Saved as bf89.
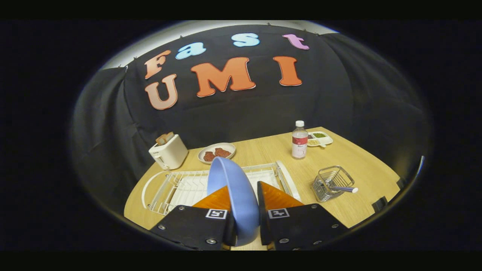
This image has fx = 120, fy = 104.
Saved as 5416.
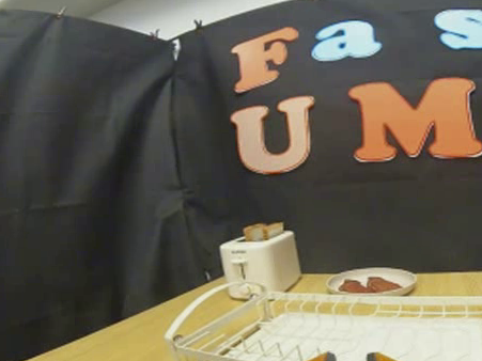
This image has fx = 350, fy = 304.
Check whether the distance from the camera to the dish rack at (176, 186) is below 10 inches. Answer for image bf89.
No.

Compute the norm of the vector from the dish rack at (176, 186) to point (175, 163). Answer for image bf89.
The real-world distance between the dish rack at (176, 186) and point (175, 163) is approximately 5.8 inches.

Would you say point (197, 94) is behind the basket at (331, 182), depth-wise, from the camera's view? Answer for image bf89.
Yes.

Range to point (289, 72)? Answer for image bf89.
The distance between the camera and point (289, 72) comes out to 23.0 inches.

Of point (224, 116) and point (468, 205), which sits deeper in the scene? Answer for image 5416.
Between point (468, 205) and point (224, 116), the one that lies farther from the camera is point (224, 116).

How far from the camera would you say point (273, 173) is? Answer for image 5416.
From the lens, point (273, 173) is about 40.4 inches away.

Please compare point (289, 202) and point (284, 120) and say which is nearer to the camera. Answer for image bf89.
Between point (289, 202) and point (284, 120), the lens is nearest to point (289, 202).

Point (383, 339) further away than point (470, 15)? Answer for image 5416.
No.

